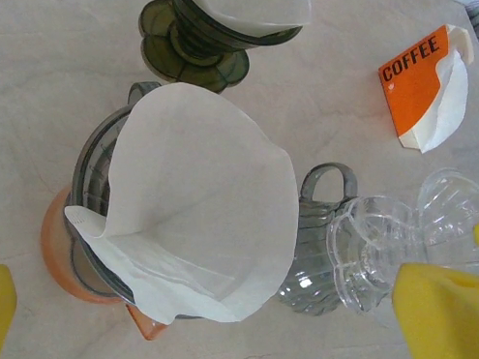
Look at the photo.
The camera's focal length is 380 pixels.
fingertip approach distance the white paper coffee filter @ (198, 237):
9.7cm
